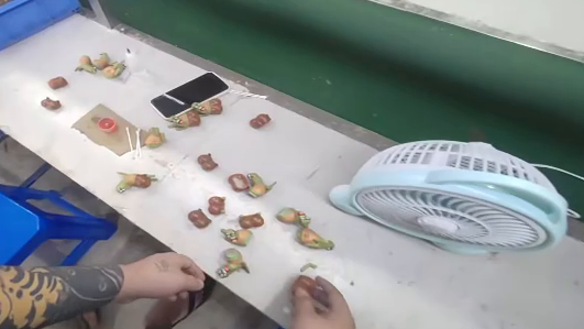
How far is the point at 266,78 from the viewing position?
28.67 inches

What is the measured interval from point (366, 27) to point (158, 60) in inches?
17.56

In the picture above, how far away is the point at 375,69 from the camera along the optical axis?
751 mm

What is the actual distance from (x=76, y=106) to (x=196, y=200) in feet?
1.197

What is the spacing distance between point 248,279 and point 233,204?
0.492 ft

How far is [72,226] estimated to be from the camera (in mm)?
1153

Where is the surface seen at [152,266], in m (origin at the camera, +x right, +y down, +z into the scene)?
(-0.173, 0.172, 0.428)

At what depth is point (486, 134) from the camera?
2.538 feet

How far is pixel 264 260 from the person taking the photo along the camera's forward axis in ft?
1.962

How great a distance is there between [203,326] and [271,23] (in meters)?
1.237

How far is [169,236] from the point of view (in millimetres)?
586

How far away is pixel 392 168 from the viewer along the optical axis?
1.683ft

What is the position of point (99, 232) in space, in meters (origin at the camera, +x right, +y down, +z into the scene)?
(-0.696, 0.346, 1.179)

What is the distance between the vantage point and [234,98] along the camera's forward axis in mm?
676

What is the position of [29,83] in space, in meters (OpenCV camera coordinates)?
(-0.564, -0.231, 0.607)

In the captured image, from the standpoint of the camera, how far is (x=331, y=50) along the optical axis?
0.744 m

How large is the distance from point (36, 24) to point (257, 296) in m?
0.882
